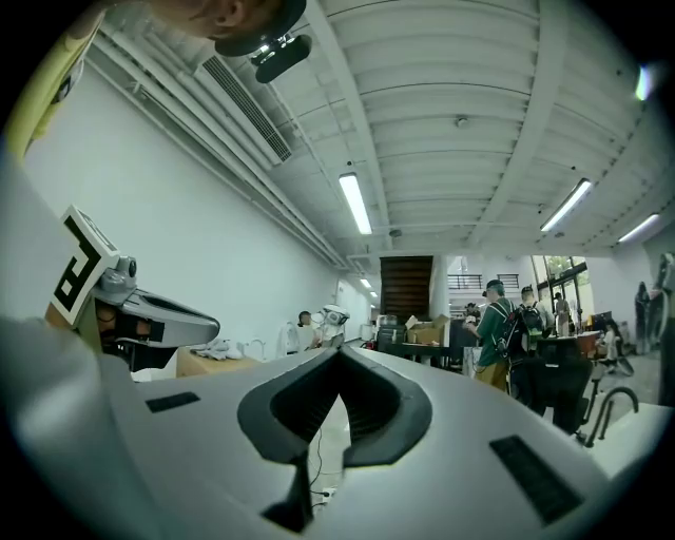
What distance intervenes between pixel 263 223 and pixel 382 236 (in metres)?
2.196

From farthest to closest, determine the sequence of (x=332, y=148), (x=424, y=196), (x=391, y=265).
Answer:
(x=391, y=265), (x=424, y=196), (x=332, y=148)

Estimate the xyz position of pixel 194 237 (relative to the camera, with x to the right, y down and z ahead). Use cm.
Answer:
(-144.3, -30.5, 126.1)

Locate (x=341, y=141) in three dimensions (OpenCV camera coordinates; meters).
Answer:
(0.026, -1.314, 1.400)

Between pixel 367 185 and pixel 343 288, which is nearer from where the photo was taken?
pixel 367 185

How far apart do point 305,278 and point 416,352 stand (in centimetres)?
238.7

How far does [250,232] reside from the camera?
6.352 feet

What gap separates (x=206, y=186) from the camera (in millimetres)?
1319

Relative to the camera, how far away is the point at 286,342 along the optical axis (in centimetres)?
226.6

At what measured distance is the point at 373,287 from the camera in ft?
16.726

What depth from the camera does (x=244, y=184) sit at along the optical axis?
175.3cm

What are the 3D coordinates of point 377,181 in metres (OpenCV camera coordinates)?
(0.439, -0.988, 1.665)

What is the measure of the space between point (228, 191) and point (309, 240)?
5.447 ft

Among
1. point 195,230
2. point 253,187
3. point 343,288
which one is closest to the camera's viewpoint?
point 195,230

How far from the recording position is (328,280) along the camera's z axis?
4048 mm

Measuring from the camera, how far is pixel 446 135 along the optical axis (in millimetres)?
1098

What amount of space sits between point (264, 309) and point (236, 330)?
49.8cm

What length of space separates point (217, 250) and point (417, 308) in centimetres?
438.9

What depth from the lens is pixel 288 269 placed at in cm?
264.5

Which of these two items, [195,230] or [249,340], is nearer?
[195,230]

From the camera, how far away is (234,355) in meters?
1.224

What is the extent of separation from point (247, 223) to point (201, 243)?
0.676 m

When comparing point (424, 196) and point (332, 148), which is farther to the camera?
point (424, 196)
